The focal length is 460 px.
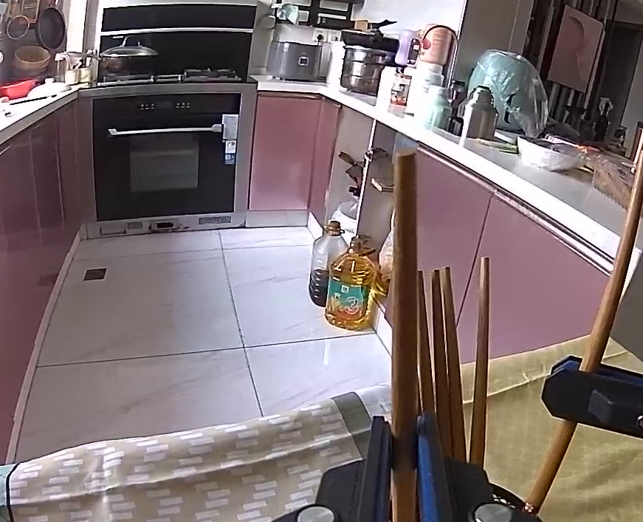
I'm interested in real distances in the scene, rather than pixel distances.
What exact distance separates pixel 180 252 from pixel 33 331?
2.970 feet

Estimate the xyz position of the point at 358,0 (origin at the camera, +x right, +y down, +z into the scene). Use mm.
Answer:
(159, -1619, 2483)

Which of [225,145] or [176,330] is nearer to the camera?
[176,330]

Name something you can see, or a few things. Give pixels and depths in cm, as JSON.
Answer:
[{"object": "patterned tablecloth", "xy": [139, 499], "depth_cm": 25.9}]

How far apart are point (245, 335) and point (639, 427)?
5.191 feet

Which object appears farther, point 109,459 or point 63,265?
point 63,265

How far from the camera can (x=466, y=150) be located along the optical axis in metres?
1.067

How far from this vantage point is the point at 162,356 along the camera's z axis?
58.13 inches

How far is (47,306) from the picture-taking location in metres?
1.546

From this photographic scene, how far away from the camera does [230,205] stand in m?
2.381

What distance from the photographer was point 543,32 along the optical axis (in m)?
2.969

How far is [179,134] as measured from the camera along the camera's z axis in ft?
6.955

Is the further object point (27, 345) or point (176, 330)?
point (176, 330)

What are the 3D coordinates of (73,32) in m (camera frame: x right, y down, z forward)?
(-1.464, -1.318, 2.079)

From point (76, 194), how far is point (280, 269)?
112.8 cm

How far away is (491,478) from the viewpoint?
0.304 meters

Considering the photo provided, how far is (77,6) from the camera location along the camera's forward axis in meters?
2.012

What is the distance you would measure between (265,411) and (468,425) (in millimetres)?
1042
